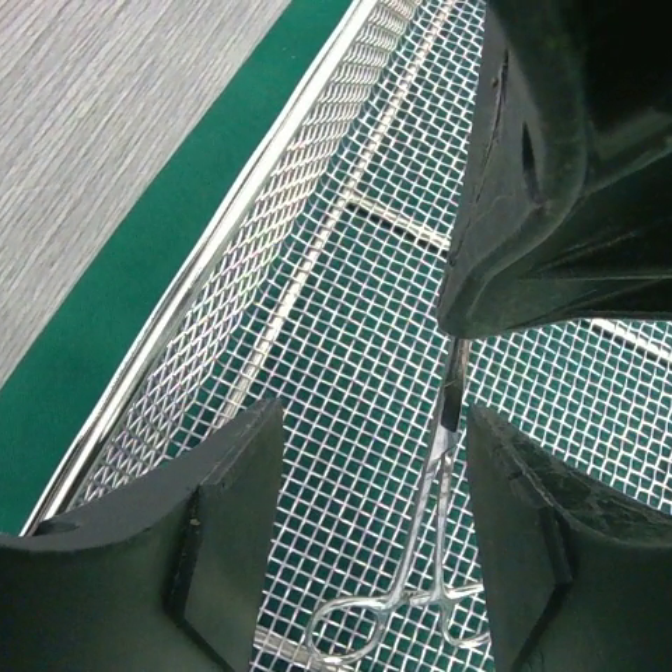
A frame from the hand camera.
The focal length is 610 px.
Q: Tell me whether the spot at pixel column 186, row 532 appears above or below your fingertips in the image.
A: The spot at pixel column 186, row 532 appears below the fingertips in the image.
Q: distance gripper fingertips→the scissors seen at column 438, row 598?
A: 8.9 centimetres away.
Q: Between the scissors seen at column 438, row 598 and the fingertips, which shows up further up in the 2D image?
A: The fingertips are further up in the 2D image.
